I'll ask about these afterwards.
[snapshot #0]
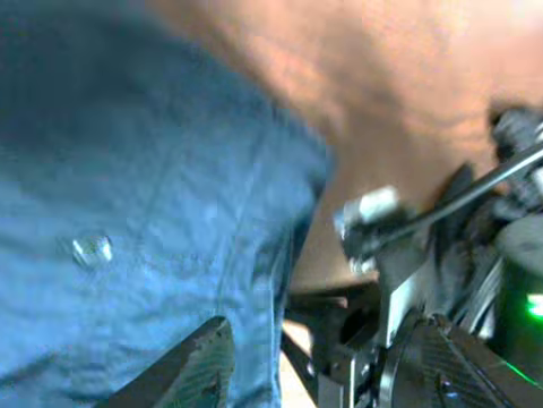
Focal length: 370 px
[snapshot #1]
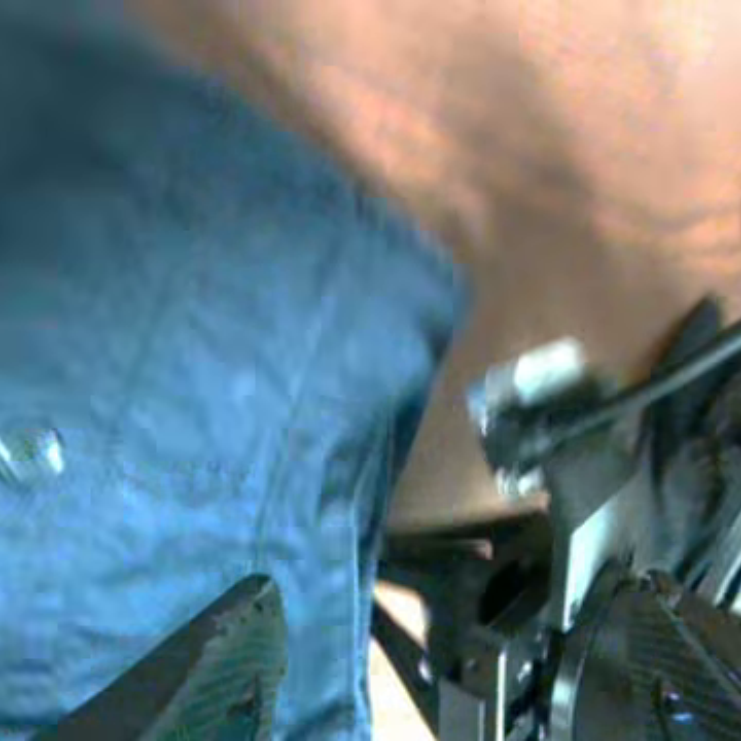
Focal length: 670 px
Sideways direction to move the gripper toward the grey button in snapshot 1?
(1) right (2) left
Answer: (2)
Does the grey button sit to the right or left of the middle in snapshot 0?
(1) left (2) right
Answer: (1)
